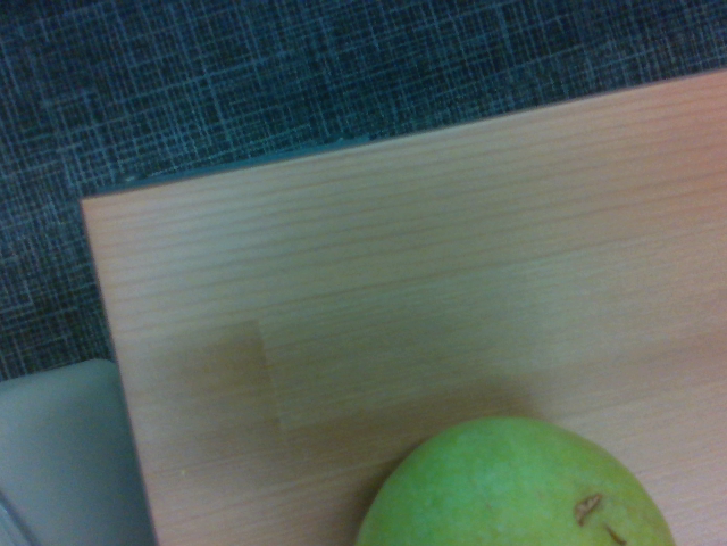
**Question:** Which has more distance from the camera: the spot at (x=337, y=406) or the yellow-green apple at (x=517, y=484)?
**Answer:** The spot at (x=337, y=406) is more distant.

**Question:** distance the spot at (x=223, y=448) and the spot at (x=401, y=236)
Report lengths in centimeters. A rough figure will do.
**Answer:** Around 7 cm, point to point.

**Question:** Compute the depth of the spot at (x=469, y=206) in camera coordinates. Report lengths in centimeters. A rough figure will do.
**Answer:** Looks like 19 cm.

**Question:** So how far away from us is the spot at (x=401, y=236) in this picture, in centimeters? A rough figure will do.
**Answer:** 18 cm, roughly.

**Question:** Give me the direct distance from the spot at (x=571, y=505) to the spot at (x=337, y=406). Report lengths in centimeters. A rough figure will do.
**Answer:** 7 cm

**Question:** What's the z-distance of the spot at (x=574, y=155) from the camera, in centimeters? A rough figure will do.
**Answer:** The depth is 19 cm.

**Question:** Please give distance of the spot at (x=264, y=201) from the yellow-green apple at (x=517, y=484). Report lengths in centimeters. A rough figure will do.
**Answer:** ~9 cm

